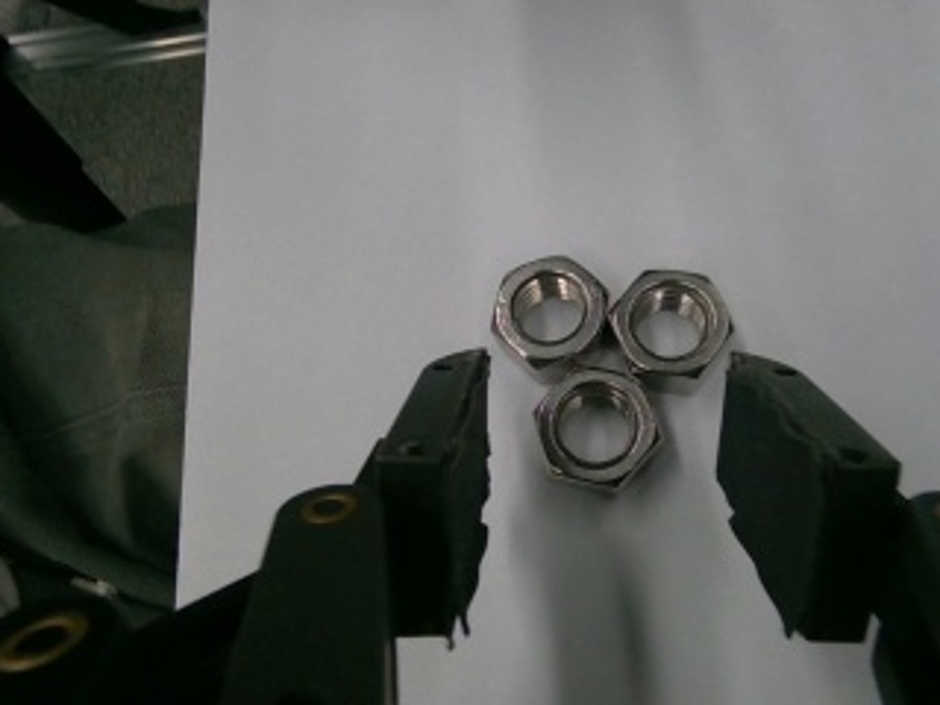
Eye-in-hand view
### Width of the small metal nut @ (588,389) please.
Just about 20 mm.

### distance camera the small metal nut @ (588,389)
Roughly 118 mm from the viewpoint.

